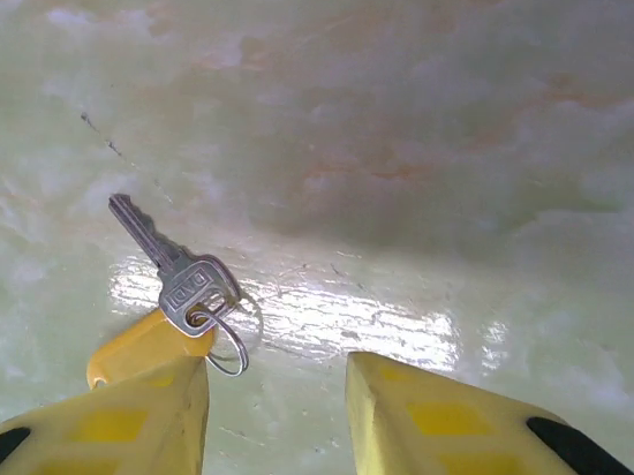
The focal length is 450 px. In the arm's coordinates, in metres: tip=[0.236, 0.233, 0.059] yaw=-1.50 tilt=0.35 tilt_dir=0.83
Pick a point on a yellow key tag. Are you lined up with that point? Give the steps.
Yellow key tag: at (153, 342)
Going straight down, the gripper lands at: (313, 291)
Offset right in the image: about -0.054 m
Offset up in the image: about -0.020 m
Image right, in the arm's axes = (cos(yaw), sin(yaw)) = (cos(-1.50), sin(-1.50)) = (0.071, -0.997)
Image up, in the arm's axes = (-sin(yaw), cos(yaw)) = (0.997, 0.071)
Move = offset right * image right + offset up * image up = -0.054 * (0.071, -0.997) + (-0.020) * (0.997, 0.071) = (-0.024, 0.052) m
Goal = tip + move = (0.236, 0.233) + (-0.024, 0.052) = (0.212, 0.285) m
Length of the move = sqrt((-0.024)^2 + 0.052^2) = 0.057 m
Lined up (within 0.02 m)? 0.057 >= 0.02, so no
